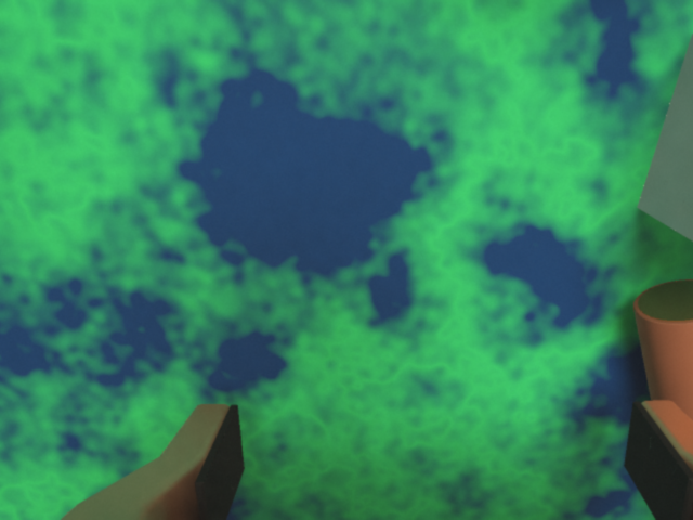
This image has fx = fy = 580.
which one closer to camera, the spot at (198, 115) or the spot at (523, 497)? Answer in JSON.
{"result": "spot at (198, 115)"}
Does the spot at (667, 48) sit beyond the 8.9 centimetres mark from the camera? Answer in JSON.
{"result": true}
How far from the camera would you say the spot at (275, 426) is? Give it in cm. A rough figure will do. Answer in JSON.
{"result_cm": 16}
Check whether the spot at (601, 507) lies at a greater depth than the spot at (667, 107). Answer in JSON.
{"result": true}
what depth is the spot at (157, 367) at
Give it in cm. A rough figure will do. Answer in JSON.
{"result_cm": 15}
In three-dimensional space, how far apart are the spot at (601, 507) and the spot at (667, 48)? Give it in cm. A rough figure will do. Answer in JSON.
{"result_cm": 13}
